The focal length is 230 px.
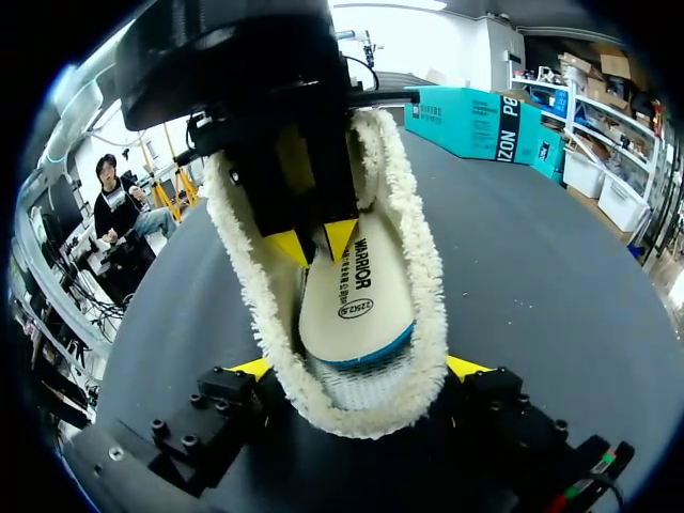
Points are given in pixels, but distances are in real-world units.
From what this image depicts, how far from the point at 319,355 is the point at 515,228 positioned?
0.717 feet

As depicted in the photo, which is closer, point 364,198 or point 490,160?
point 364,198

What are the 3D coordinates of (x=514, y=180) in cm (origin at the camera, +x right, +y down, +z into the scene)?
(26.3, -15.2, 28.2)

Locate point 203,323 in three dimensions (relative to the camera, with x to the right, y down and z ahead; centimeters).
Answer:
(-11.1, 3.8, 13.3)

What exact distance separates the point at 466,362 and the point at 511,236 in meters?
0.154

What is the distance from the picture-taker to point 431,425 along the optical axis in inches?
3.09

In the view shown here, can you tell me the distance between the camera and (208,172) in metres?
0.082

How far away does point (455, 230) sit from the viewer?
187 millimetres

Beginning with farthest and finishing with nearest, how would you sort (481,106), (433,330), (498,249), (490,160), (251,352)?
(490,160), (481,106), (498,249), (251,352), (433,330)

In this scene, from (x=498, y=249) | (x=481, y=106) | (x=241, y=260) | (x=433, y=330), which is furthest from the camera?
(x=481, y=106)

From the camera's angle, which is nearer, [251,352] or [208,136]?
[208,136]

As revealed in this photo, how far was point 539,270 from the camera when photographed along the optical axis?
0.143m

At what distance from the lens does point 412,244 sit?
81 mm

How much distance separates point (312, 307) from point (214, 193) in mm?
75

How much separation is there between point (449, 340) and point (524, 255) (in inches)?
4.56

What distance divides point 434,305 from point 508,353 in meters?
0.077

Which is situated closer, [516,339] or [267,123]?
[267,123]

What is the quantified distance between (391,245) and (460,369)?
7.0cm

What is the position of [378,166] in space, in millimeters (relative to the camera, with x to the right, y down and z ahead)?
(11, -52, 102)

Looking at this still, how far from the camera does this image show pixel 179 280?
6.68 inches

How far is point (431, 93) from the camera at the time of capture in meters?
0.356

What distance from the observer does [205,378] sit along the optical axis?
6.0cm

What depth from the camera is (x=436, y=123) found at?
39.1 cm
